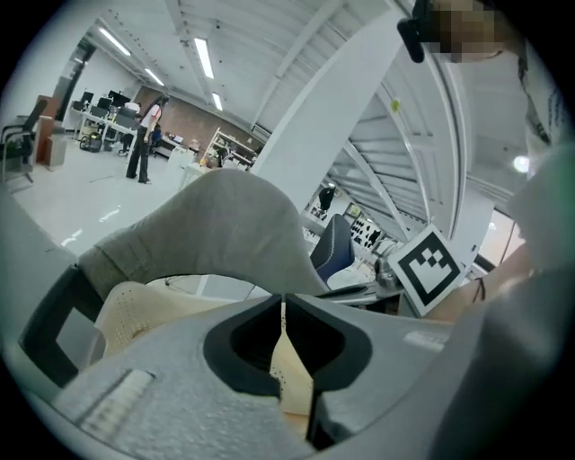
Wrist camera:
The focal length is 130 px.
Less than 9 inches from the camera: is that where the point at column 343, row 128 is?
no
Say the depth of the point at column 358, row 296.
5.2 inches
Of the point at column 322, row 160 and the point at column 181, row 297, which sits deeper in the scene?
the point at column 322, row 160
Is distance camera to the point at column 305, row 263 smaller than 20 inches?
yes
